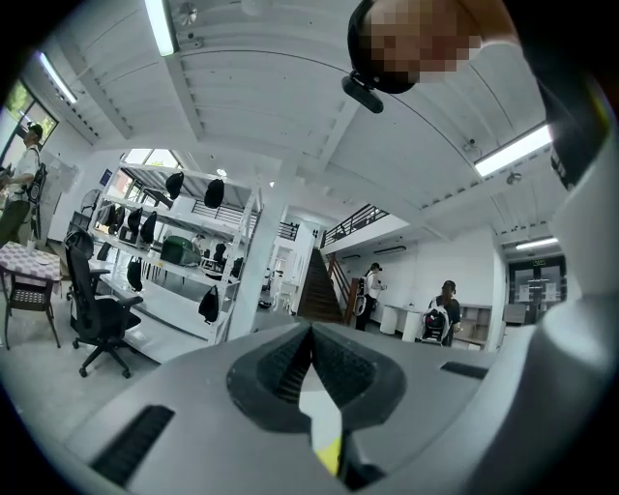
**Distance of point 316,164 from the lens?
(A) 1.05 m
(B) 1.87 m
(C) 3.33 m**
(B) 1.87 m

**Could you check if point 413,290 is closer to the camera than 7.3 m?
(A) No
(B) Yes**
(B) Yes

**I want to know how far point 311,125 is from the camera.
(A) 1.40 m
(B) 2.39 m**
(A) 1.40 m

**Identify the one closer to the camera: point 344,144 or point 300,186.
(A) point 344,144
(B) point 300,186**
(A) point 344,144

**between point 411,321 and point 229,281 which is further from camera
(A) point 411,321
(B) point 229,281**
(A) point 411,321

